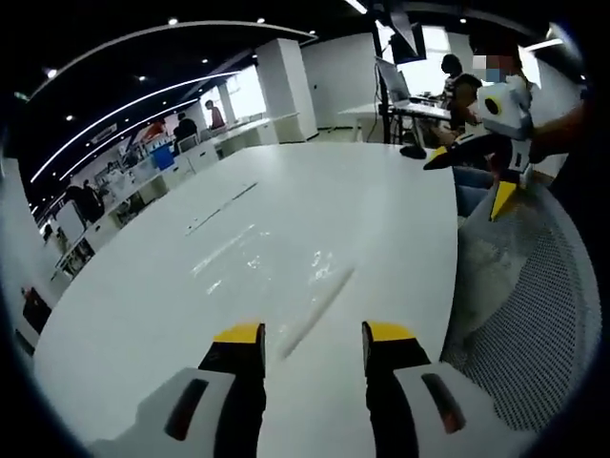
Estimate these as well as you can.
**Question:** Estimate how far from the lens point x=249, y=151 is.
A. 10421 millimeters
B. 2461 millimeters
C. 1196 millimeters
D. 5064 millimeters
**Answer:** C. 1196 millimeters

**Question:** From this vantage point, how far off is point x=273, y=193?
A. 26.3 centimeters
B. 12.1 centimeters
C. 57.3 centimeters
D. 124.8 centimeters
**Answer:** C. 57.3 centimeters

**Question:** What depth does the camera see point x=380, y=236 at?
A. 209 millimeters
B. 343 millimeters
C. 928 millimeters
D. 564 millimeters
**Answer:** B. 343 millimeters

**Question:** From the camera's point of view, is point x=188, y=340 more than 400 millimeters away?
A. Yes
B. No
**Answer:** B. No

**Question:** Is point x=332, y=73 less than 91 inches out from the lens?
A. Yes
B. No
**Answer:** B. No

